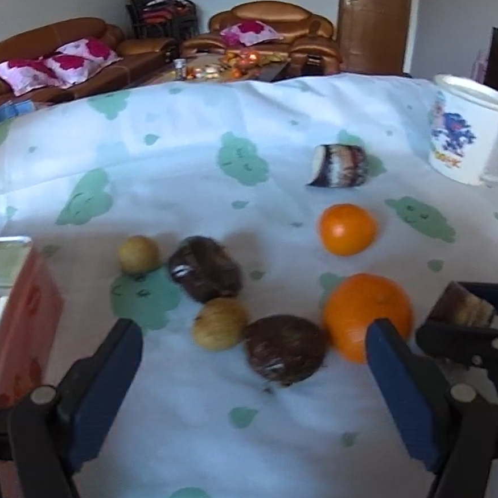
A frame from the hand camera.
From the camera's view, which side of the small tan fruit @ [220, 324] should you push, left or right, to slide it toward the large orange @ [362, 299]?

left

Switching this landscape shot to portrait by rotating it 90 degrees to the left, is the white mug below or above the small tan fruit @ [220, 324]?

above

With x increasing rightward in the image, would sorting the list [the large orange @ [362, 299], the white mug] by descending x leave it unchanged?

no

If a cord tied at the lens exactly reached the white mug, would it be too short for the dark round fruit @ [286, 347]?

no

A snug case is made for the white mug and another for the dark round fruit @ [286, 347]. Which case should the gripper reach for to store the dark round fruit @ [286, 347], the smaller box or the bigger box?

the smaller box

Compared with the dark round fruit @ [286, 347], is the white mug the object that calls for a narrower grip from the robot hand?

no

